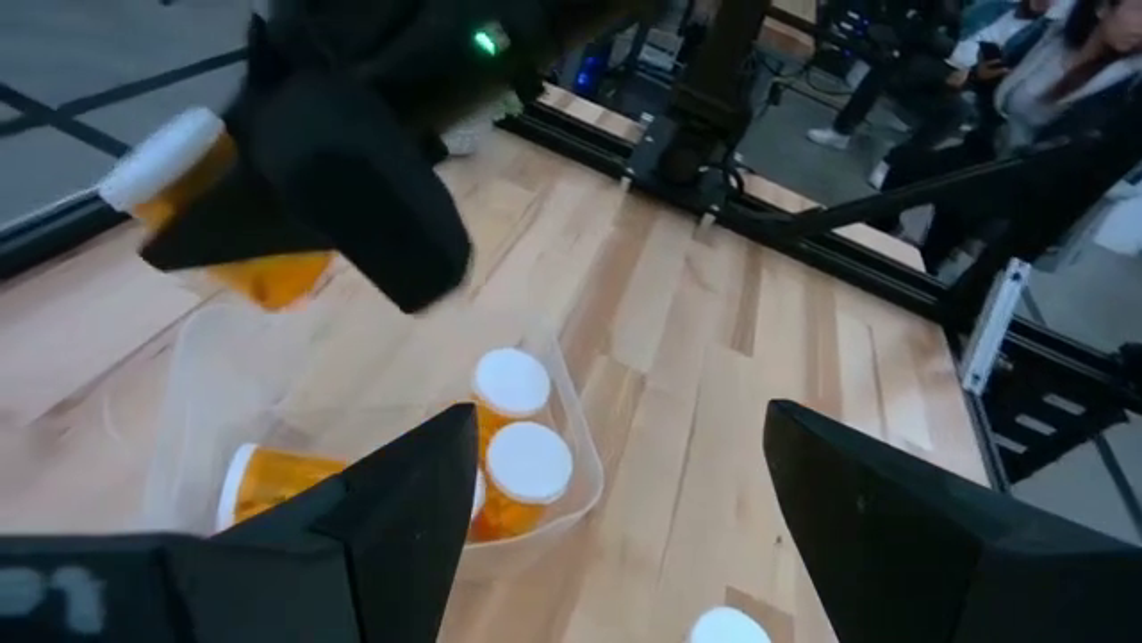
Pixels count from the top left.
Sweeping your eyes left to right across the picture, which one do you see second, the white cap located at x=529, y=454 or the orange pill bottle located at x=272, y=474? The white cap.
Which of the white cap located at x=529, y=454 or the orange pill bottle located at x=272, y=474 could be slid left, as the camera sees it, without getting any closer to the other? The orange pill bottle.
